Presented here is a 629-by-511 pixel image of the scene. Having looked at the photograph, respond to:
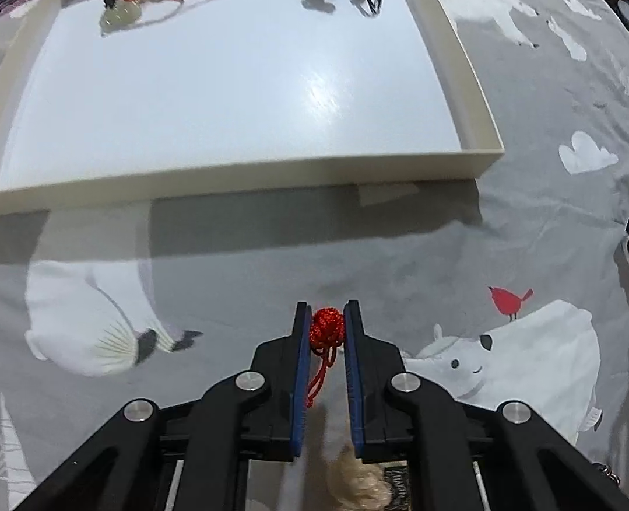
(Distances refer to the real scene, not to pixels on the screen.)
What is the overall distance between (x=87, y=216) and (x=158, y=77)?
0.336ft

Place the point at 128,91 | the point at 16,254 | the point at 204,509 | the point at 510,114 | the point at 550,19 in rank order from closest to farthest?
the point at 204,509 < the point at 16,254 < the point at 128,91 < the point at 510,114 < the point at 550,19

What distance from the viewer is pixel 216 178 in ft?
0.549

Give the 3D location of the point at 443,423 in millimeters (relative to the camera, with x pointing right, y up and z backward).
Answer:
(25, -33, -62)

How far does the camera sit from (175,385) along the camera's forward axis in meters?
0.162

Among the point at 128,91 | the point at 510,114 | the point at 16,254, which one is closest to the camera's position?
the point at 16,254

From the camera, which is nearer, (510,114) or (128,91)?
(128,91)

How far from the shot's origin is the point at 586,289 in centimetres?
19.3

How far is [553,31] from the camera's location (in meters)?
0.255

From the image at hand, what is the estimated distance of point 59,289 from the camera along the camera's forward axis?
0.546 ft

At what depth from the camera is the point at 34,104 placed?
190 mm

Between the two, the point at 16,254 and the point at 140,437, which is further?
the point at 16,254

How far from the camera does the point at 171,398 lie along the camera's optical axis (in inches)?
6.32

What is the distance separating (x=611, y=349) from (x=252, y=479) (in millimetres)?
245

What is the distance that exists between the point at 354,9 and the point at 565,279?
9.85 inches

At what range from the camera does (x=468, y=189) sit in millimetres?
201

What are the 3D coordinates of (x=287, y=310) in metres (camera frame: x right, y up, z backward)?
(-0.014, -0.027, -0.176)

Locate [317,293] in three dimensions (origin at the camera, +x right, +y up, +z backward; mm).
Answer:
(1, -19, -180)

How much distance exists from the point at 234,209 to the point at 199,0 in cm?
18.6

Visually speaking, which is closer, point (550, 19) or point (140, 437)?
point (140, 437)

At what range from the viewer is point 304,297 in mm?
179

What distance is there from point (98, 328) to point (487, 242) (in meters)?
0.223

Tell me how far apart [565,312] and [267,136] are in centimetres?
21.6
